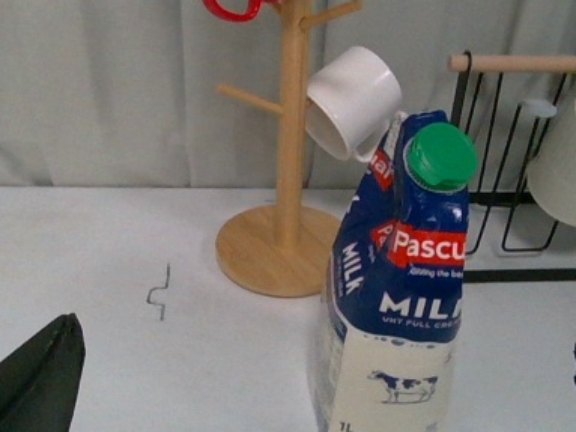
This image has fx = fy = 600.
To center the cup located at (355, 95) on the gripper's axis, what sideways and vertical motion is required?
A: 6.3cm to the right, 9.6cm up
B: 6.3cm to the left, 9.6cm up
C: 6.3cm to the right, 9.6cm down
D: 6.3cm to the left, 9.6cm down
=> C
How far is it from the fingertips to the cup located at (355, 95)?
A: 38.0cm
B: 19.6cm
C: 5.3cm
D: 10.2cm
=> A
